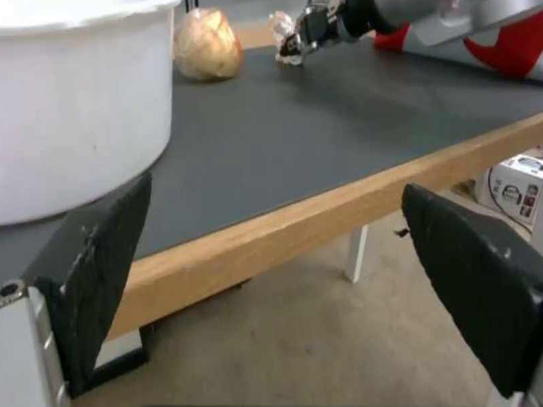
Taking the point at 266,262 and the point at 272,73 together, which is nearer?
the point at 266,262

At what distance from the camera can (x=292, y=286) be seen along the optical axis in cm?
133.3

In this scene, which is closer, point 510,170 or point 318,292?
point 318,292

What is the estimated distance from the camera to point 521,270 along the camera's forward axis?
0.265 ft

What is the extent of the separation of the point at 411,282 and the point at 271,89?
115.5 cm

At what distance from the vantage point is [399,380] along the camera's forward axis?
1.027 m

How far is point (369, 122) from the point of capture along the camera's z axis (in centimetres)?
32.0

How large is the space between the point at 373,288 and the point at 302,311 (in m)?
0.303

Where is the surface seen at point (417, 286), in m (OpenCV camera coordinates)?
(0.572, 0.245, 1.325)

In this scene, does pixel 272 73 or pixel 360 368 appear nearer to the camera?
pixel 272 73

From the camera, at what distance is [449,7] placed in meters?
0.267

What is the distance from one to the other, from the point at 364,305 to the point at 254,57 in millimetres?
956

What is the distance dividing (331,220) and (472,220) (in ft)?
0.424

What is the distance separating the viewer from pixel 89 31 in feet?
0.543

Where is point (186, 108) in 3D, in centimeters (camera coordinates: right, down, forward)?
(-9.1, -7.7, 34.2)

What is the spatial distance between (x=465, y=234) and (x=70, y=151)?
0.198 meters

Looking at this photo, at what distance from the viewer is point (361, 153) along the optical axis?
0.272 metres

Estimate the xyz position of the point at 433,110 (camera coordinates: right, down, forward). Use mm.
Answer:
(166, -72, 344)

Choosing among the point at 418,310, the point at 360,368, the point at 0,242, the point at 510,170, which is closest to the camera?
the point at 0,242

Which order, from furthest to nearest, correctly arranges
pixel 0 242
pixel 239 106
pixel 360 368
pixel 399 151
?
pixel 360 368
pixel 239 106
pixel 399 151
pixel 0 242

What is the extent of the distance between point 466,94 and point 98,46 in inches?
14.98

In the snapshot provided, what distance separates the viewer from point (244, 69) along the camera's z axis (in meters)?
0.456

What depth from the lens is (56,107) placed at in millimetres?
169
